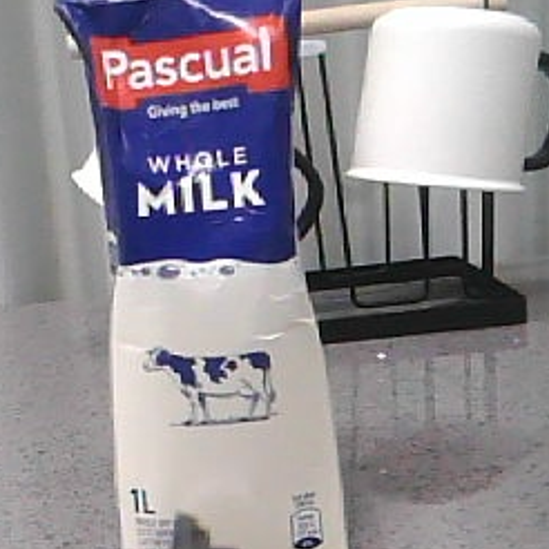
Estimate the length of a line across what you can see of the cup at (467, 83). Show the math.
Actual span: about 8.6 cm
Endpoints: (459, 186), (473, 10)
Apparent span = sqrt((473 - 459)^2 + (186 - 10)^2) = 177 px
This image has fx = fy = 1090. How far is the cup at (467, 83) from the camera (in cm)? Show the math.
Depth = focal length * actual span / apparent span = 1090 * 8.6 / 177 = 53.0 cm
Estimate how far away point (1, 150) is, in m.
0.76
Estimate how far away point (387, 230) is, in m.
0.74
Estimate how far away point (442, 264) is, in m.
0.72
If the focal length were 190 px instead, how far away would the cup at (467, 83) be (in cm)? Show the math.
Depth = focal length * actual span / apparent span = 190 * 8.6 / 177 = 9.2 cm
